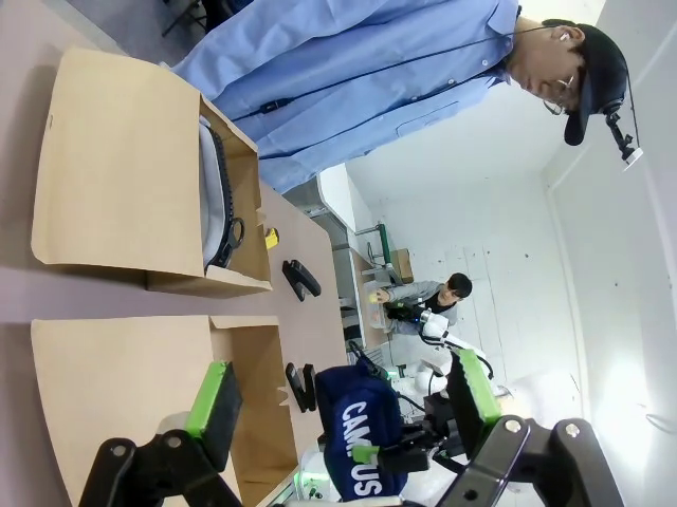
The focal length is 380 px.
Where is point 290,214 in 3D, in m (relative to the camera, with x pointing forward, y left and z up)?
(0.950, 0.119, 0.111)

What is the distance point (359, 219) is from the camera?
2.211m

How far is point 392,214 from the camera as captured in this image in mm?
3995

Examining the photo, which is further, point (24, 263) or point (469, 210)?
point (469, 210)

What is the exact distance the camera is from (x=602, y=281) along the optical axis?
286.7cm

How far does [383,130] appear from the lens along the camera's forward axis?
2.521ft

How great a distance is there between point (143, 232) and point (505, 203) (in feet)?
13.066

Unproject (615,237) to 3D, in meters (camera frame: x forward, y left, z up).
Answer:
(2.595, -2.287, 0.182)

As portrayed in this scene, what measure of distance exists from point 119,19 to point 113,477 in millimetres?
1993

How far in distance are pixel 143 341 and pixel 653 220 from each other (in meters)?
3.015

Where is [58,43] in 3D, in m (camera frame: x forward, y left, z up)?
(0.290, 0.306, 0.236)

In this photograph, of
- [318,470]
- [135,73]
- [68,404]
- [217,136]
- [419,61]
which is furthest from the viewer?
[318,470]

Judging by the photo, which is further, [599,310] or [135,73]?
[599,310]

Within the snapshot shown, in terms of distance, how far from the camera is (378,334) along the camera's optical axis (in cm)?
240.4

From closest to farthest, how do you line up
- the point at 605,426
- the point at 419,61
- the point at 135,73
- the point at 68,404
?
1. the point at 68,404
2. the point at 135,73
3. the point at 419,61
4. the point at 605,426

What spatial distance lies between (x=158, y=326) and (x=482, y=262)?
3728 mm

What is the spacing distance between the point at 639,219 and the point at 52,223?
319.3 cm

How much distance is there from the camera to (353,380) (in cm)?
45.2

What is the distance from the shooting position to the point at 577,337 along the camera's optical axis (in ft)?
10.875

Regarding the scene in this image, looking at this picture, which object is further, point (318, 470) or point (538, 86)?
point (318, 470)

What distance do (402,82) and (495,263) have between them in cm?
335.6

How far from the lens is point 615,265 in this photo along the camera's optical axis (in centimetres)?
264.7

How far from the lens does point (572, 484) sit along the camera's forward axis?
0.226 ft
